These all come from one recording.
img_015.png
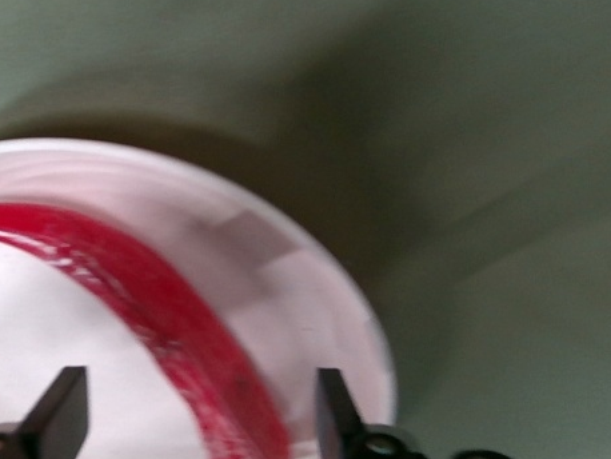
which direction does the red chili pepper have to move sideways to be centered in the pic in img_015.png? right
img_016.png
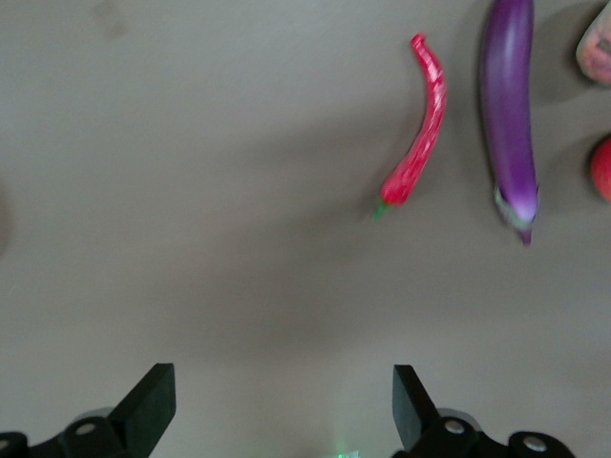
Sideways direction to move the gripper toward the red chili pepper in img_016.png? right
